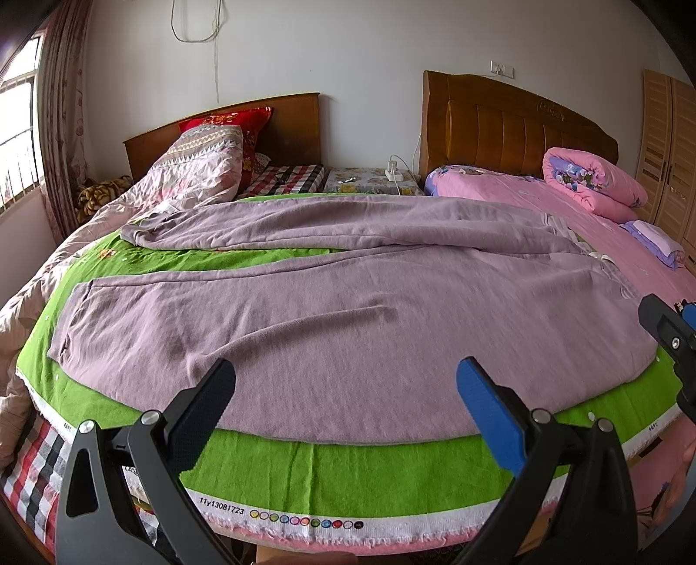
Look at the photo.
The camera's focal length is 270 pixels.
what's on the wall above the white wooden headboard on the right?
that headboard is actually brown, and there's a wall socket above it.

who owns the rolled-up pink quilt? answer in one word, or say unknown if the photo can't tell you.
unknown

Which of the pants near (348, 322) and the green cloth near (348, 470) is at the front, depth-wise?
the green cloth

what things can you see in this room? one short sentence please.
there are two beds with wooden headboards, pillows and bedding, a green cloth with a mauve garment on it, a window with curtains, a wooden cabinet and some gripper fingers.

